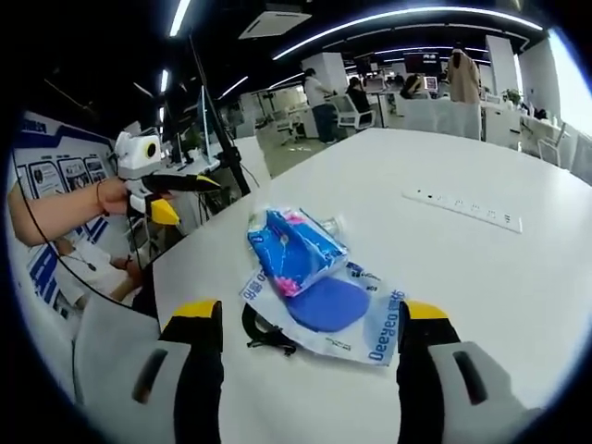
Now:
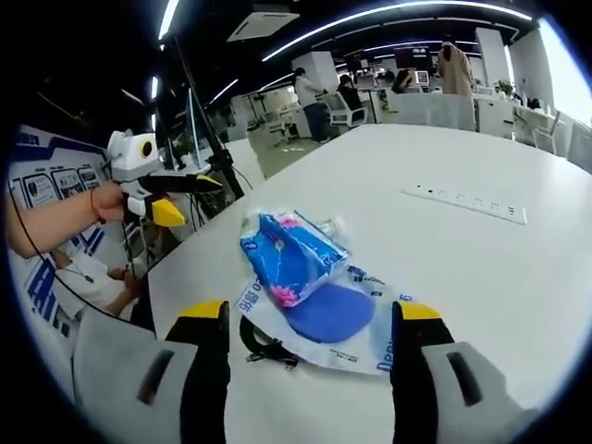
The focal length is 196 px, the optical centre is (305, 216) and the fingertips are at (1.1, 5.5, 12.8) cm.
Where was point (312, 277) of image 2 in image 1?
[313, 270]
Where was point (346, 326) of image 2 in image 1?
[342, 317]
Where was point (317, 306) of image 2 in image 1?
[317, 297]
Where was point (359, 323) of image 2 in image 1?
[354, 314]
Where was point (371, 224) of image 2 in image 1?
[371, 224]
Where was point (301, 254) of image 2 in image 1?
[304, 249]
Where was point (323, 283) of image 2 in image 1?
[323, 276]
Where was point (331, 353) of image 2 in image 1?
[327, 342]
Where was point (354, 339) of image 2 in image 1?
[349, 329]
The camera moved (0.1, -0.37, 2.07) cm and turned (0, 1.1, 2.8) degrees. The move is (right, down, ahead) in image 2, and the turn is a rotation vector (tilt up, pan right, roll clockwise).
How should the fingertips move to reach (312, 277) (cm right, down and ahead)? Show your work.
Same point in image 1: (313, 270)
Lens distortion: small
Corrected for the turn = (313, 270) rotated by (0, -1.1, -2.8) degrees = (312, 270)
Parallax in y = 270 − 277 = -7 px, too small to triangulate
Depth ≈ 21.9 cm
Right of the camera ≈ 0.7 cm
Down from the camera ≈ 7.2 cm
Offset = (right, down, depth) − fingertips = (0.7, 7.2, 21.9) − (1.1, 5.5, 12.8) = (-0.4, 1.7, 9.1) cm
Would closing now pinch that exact spot? no
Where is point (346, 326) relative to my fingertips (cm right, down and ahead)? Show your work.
Same point in image 1: (342, 317)
Lens distortion: too large to triangulate
Depth ≈ 18.5 cm
Right of the camera ≈ 4.4 cm
Down from the camera ≈ 12.1 cm
Offset = (right, down, depth) − fingertips = (4.4, 12.1, 18.5) − (1.1, 5.5, 12.8) = (3.3, 6.6, 5.7) cm
Would closing now pinch that exact spot? no
